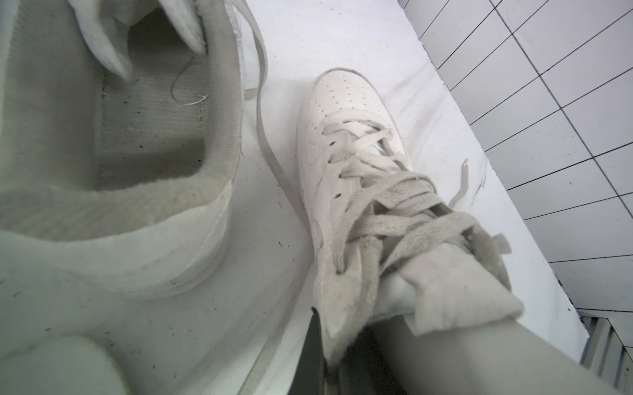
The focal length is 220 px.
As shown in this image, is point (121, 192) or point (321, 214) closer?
point (121, 192)

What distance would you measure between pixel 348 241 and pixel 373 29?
380 millimetres

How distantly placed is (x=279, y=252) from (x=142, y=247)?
11.7 centimetres

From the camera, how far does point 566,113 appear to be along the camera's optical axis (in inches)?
13.47

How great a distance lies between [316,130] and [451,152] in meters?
0.264

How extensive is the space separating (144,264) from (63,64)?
0.079 m

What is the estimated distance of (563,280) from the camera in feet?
1.284

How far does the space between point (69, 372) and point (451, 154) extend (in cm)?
40.7

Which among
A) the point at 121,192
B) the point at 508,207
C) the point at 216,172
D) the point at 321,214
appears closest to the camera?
the point at 121,192

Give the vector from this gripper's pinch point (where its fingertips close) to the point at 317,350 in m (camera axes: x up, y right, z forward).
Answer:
(0.003, -0.003, -0.022)

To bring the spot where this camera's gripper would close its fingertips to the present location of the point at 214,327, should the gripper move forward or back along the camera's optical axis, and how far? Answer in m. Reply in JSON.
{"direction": "forward", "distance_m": 0.048}

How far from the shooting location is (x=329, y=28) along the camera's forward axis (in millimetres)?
300

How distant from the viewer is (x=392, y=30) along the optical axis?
37.3 cm

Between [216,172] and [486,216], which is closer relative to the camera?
[216,172]

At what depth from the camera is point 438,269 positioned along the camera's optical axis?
69mm

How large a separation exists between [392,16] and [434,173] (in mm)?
286

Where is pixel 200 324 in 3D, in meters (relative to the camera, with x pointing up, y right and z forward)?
(-0.075, -0.080, 0.141)

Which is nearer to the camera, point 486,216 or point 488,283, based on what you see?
point 488,283

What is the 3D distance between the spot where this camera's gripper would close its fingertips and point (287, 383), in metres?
0.092

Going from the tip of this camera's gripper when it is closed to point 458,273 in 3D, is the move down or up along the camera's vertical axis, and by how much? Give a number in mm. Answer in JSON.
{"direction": "up", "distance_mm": 29}

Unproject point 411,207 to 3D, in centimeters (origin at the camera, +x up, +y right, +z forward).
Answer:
(-0.4, 3.6, 9.2)

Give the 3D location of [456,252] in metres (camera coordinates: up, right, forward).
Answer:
(-0.017, 0.044, 0.075)

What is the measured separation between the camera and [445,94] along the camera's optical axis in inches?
14.90

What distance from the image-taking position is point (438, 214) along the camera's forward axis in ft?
0.312

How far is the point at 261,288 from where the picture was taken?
0.535 feet

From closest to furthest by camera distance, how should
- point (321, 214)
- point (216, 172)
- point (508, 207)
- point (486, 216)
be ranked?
point (216, 172), point (321, 214), point (486, 216), point (508, 207)

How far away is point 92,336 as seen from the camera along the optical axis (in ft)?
0.393
